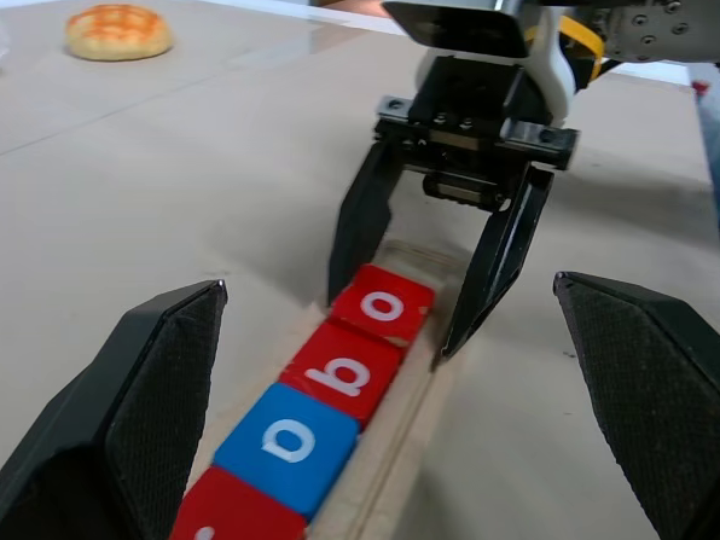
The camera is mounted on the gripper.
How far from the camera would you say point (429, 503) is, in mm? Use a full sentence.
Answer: The range from the camera to point (429, 503) is 135 mm.
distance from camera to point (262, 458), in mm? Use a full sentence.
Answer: Seen from the camera, point (262, 458) lies at a depth of 129 mm.
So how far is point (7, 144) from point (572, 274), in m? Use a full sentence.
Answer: The actual distance between point (7, 144) and point (572, 274) is close to 0.335 m.
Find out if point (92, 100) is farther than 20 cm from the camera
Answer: Yes.
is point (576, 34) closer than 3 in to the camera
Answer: No.
